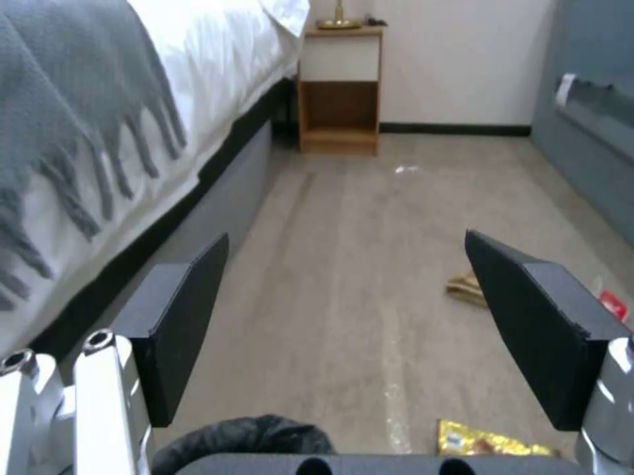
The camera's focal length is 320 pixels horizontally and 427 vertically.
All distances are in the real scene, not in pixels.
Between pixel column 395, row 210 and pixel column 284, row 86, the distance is 83 cm.
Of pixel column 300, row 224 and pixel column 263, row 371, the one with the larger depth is pixel column 300, row 224.
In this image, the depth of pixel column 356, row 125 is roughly 181 cm.
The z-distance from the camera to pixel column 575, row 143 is 128 cm.
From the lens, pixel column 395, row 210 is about 122 cm away.
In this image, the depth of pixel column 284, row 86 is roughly 168 cm.
